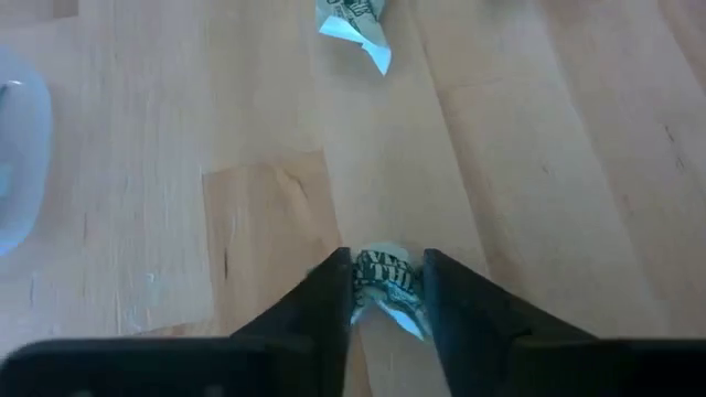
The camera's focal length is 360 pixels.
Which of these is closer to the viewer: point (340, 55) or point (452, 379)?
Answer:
Point (452, 379)
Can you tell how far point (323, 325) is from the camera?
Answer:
63 millimeters
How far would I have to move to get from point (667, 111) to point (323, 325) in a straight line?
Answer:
137 millimeters
